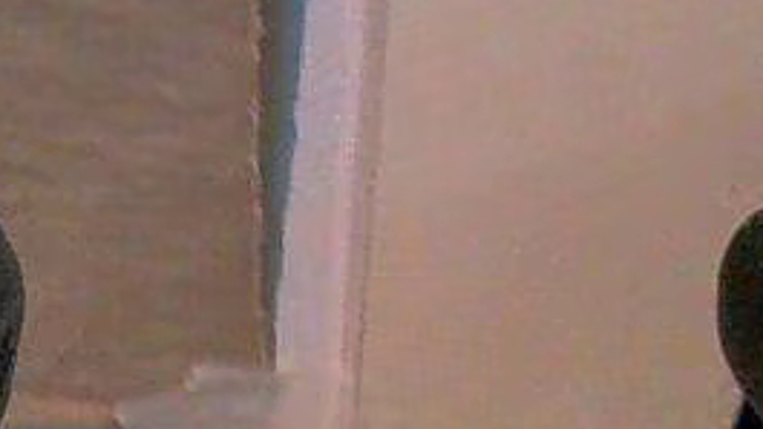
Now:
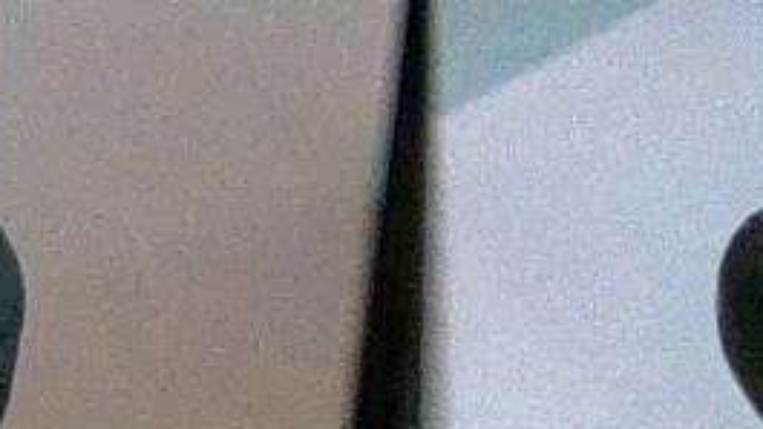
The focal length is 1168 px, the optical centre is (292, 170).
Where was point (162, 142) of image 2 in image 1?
[597, 32]
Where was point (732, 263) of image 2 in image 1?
on the gripper
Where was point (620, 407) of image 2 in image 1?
out of view
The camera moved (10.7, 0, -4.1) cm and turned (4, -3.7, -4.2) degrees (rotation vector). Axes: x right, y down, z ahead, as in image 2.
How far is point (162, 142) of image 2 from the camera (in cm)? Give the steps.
In image 1: (597, 32)
Lens distortion: small
Corrected for the turn = (597, 32) rotated by (-4, 3.7, 4.2) degrees = (684, 138)
Parallax in x = 684 - 162 = 522 px
Pixels from centre = 684 - 292 = 392 px
Depth = (focal length · move right - pixels from centre · move ahead) / parallax = (1168 · 10.7 - 392 · (-4.1)) / 522 = (12497.6 - (-1607.2)) / 522 = 14104.8 / 522 = 27.0 cm
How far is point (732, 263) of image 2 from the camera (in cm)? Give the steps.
In image 1: it moves with the camera, so can't triangulate
Depth by eye ≈ 10.4 cm
